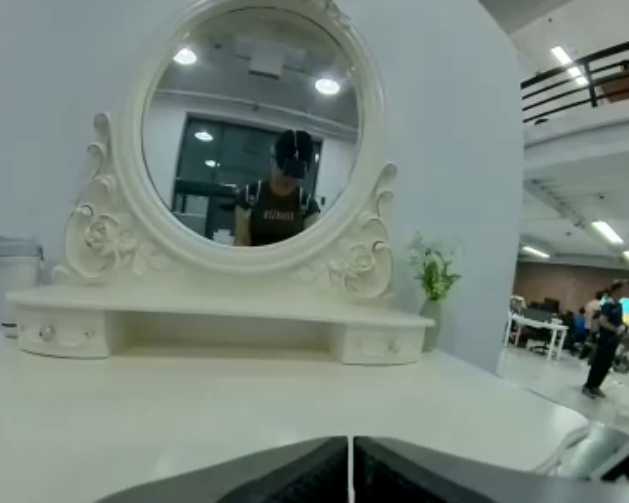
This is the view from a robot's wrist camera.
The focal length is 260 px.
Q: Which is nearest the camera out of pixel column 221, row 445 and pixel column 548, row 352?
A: Pixel column 221, row 445.
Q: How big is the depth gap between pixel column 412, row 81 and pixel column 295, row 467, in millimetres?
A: 560 millimeters.
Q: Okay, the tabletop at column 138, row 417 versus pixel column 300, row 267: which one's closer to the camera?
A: The tabletop at column 138, row 417.
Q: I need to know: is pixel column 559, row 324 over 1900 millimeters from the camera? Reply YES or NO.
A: YES.
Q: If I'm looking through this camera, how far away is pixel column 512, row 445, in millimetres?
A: 182 millimeters.
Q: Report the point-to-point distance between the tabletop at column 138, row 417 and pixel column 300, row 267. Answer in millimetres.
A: 373 millimeters.
